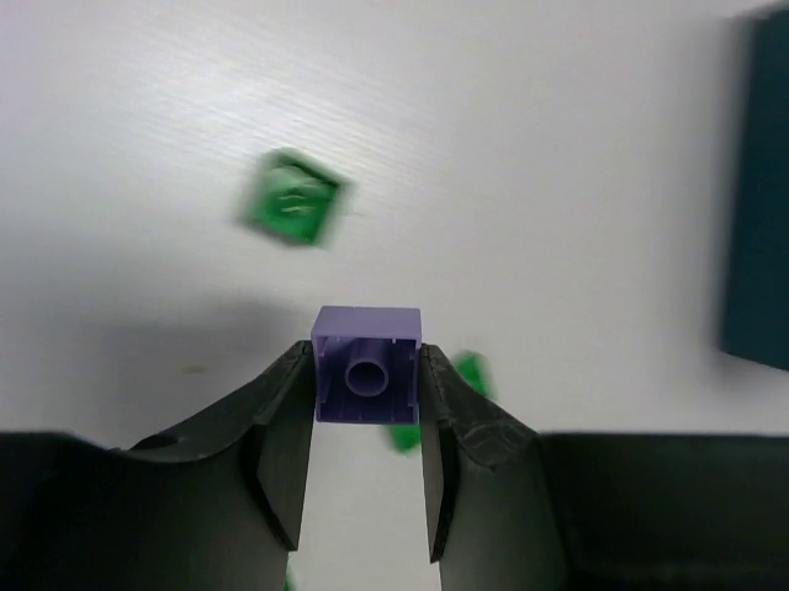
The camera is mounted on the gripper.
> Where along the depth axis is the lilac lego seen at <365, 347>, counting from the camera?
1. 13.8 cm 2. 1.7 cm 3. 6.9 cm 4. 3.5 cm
1
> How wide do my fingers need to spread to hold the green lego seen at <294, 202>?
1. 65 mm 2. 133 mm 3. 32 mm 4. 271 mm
3
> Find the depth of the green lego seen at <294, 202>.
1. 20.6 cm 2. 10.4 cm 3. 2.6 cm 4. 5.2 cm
1
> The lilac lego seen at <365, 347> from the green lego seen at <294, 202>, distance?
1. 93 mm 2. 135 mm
1
